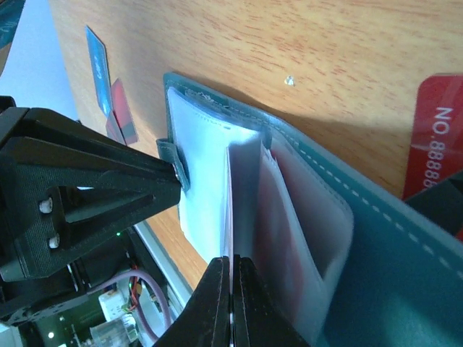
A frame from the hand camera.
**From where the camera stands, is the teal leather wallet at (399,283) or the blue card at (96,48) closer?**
The teal leather wallet

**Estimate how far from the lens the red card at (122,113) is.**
25.3 cm

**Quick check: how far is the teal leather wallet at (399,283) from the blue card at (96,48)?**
28.2 cm

